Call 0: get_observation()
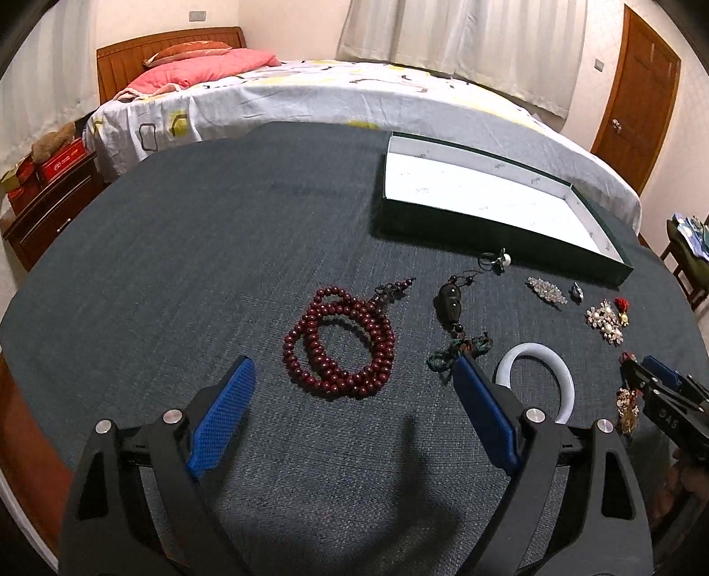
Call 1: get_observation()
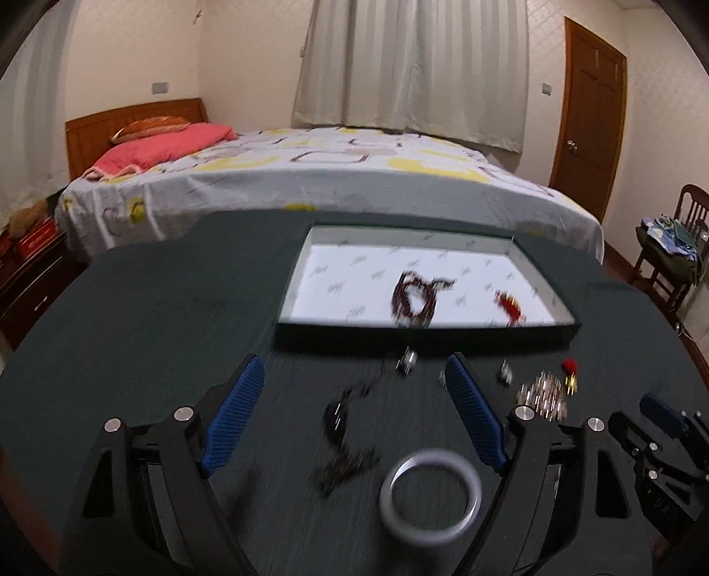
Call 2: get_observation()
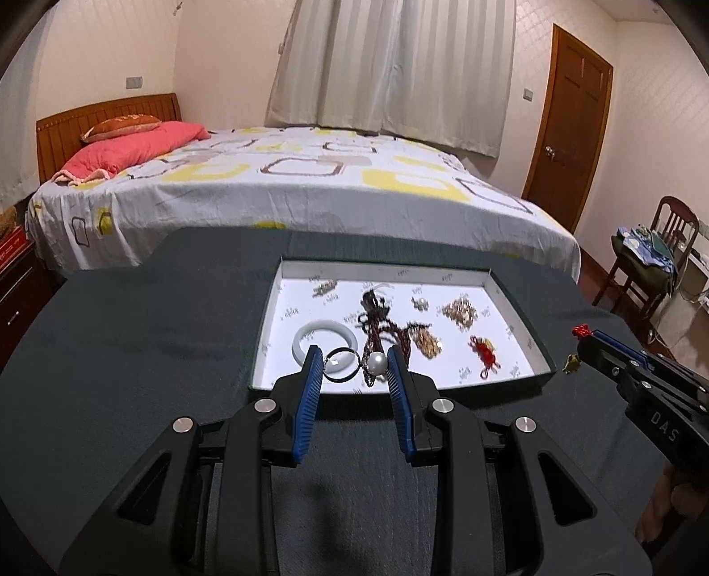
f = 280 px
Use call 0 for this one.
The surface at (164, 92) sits 654 mm from the camera.
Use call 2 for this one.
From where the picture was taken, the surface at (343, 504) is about 166 mm away.
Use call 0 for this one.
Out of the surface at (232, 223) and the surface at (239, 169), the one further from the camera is the surface at (239, 169).
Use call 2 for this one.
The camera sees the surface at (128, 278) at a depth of 338 mm.
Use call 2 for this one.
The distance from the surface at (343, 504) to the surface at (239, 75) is 2279 mm.
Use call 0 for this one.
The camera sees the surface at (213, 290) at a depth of 186 mm.
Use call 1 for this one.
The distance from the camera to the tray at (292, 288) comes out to 291 mm.
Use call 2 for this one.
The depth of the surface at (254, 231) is 546 mm.
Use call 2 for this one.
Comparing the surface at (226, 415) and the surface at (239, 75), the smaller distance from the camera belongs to the surface at (226, 415).
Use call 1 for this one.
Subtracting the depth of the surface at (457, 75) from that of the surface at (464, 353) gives -1109 mm.
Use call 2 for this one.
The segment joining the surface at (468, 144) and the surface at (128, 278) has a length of 2039 mm.
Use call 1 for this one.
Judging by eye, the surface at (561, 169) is 1651 mm from the camera.
